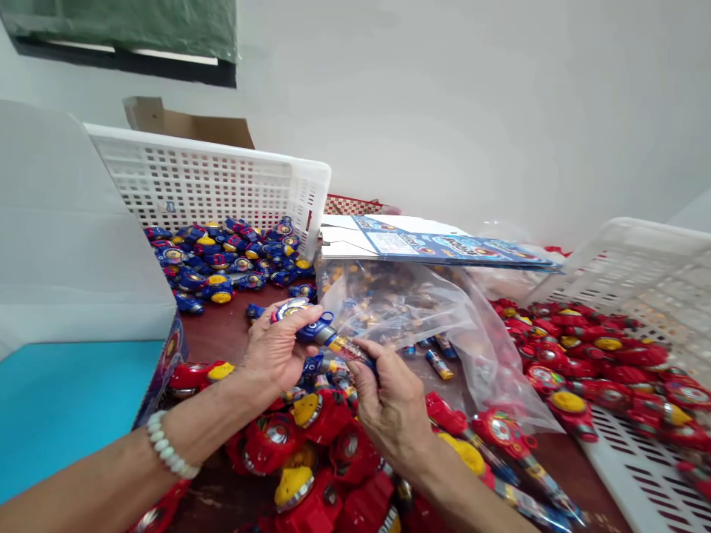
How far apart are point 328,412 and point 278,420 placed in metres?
0.065

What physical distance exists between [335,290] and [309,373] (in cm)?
20.8

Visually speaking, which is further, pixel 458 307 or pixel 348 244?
pixel 348 244

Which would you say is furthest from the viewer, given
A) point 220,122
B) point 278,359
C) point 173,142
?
point 220,122

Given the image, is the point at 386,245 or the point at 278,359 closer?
the point at 278,359

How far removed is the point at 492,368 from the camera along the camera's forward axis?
422mm

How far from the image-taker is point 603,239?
558mm

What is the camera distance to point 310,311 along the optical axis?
0.856 feet

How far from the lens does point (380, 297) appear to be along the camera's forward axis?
0.558 metres

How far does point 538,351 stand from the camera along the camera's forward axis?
0.534 m

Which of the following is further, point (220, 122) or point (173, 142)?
point (220, 122)

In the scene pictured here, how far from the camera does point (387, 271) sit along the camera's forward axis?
0.672 meters

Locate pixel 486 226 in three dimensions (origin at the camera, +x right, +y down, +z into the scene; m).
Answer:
(0.581, -0.236, 1.072)

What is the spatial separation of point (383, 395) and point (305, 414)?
108 mm

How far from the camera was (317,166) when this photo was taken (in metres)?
0.580

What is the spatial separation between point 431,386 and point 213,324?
464mm

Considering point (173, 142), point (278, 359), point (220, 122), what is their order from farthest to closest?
point (220, 122)
point (173, 142)
point (278, 359)

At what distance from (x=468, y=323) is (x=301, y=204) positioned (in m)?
0.591

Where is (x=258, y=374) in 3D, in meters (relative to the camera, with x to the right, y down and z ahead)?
(-0.085, 0.125, 0.197)

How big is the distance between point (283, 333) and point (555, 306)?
0.723 metres

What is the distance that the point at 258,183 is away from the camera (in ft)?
2.168

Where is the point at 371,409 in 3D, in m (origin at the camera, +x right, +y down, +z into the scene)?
(0.014, 0.168, 0.207)

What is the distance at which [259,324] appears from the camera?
257 mm
